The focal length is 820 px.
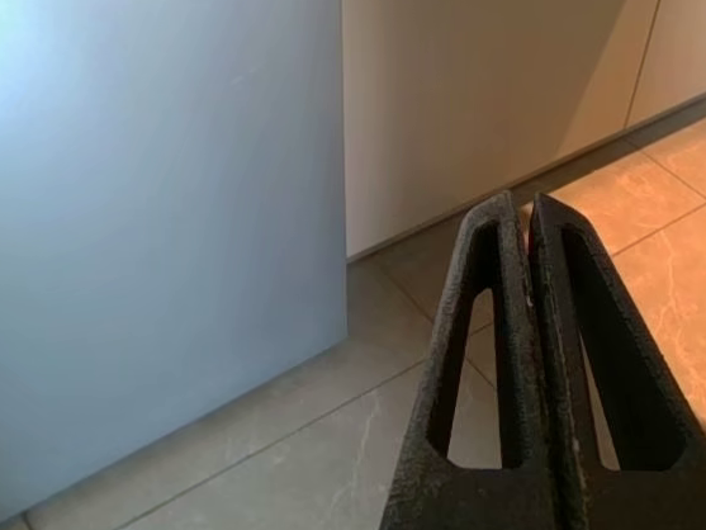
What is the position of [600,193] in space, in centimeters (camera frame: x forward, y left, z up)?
(143.3, -44.7, 13.0)

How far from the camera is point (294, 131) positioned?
89.0 cm

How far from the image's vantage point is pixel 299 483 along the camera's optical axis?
1.07 metres

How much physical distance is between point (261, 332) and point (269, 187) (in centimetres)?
22.9

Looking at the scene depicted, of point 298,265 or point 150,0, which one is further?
point 298,265

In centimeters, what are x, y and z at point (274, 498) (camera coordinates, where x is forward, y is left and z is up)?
(106.2, 9.7, -29.5)

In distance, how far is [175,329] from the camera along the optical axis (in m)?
0.98

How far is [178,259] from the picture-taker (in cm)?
91.4

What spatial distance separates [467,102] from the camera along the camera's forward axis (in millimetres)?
1133

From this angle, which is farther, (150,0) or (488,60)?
(488,60)

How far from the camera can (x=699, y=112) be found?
1593 mm

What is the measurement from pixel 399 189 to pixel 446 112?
131 millimetres

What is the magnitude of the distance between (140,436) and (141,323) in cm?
19.6

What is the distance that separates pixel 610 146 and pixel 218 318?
2.880 ft

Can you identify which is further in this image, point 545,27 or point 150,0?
point 545,27

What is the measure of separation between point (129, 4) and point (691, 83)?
108.8 centimetres

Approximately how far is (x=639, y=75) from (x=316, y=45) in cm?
72.0

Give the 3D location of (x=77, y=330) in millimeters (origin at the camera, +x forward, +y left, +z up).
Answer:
(901, 285, -67)

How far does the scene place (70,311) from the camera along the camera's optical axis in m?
0.88

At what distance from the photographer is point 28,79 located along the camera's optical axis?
70.0cm

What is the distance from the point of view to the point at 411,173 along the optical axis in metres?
1.16
